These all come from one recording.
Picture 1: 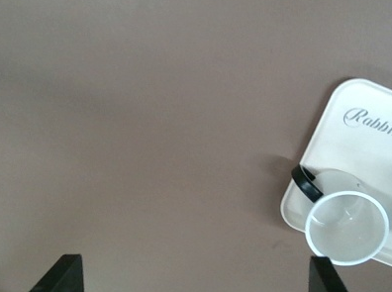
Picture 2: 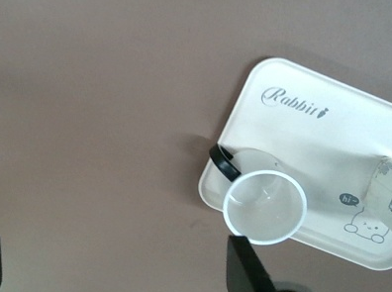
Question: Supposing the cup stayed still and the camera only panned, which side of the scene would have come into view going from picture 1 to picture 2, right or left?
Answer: right

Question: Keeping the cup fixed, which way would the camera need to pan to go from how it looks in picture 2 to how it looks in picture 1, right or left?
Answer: left

